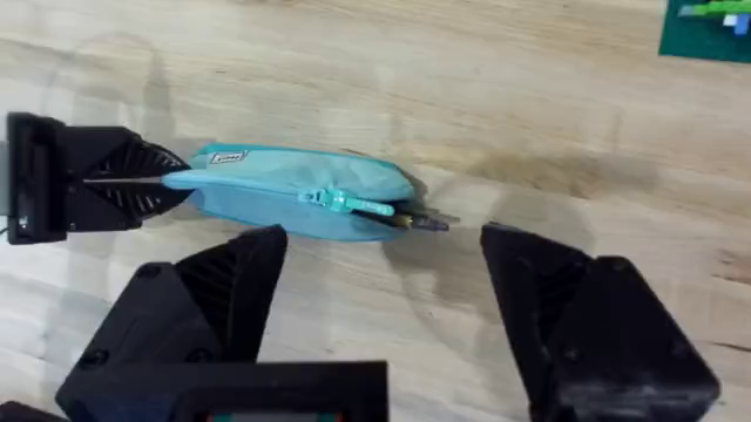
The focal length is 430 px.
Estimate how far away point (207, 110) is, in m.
0.475
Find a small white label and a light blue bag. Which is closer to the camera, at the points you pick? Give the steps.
Small white label: pixel (223, 157), depth ≈ 41.7 cm
Light blue bag: pixel (311, 191), depth ≈ 36.0 cm
Comparison: 36.0 < 41.7
Closer: light blue bag
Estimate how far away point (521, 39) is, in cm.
41.5
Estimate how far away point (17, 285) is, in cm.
52.0
